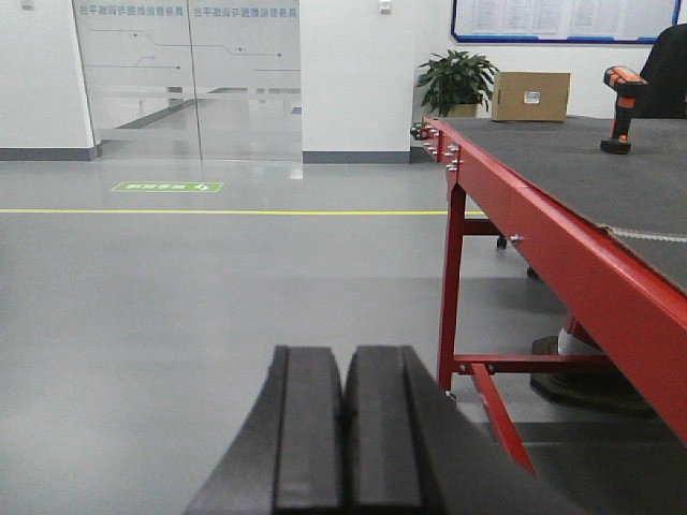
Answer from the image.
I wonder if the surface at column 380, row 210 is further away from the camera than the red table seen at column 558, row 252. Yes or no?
yes
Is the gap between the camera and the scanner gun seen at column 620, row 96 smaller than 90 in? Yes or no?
yes
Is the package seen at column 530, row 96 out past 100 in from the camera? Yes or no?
no
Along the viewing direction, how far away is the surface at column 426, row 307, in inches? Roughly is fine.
83 in
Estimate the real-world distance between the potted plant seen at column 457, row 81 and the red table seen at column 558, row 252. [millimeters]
3772 mm
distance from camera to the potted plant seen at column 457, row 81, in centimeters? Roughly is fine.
421 cm
